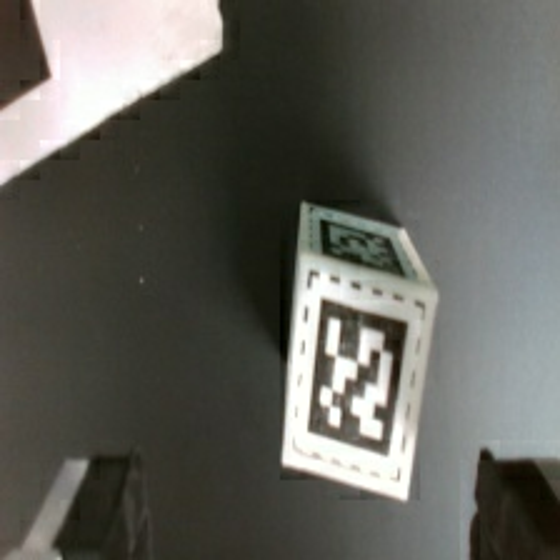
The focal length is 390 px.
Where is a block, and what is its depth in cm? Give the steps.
Pixel: (366, 301)
Opposite edges: (291, 345), (425, 357)
Apparent size = sqrt((425 - 291)^2 + (357 - 345)^2) = 135 px
True size ≈ 3.1 cm
Depth = focal length * true size / apparent size = 390 * 3.1 / 135 = 9.0 cm
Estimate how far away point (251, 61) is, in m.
0.111
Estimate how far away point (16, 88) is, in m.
0.115
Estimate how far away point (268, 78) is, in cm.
11.1
